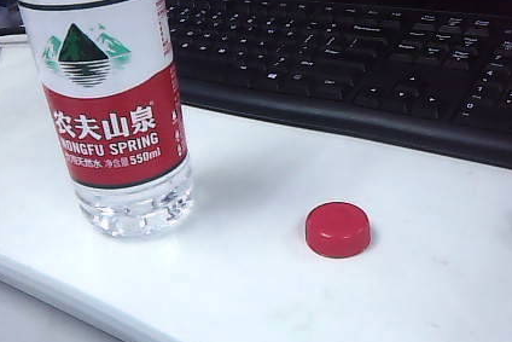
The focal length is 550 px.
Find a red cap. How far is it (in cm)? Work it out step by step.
Pixel: (337, 225)
Endpoints: (306, 229), (368, 229)
Span in the image = 368 - 306 = 62 px
Real span ≈ 3.0 cm
Depth = focal length · real span / span in the image = 550 · 3.0 / 62 = 26.6 cm
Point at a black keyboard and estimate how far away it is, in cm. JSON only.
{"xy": [506, 92], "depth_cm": 33.1}
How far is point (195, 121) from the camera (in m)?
0.40
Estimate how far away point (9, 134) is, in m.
0.41
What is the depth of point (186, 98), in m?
0.42
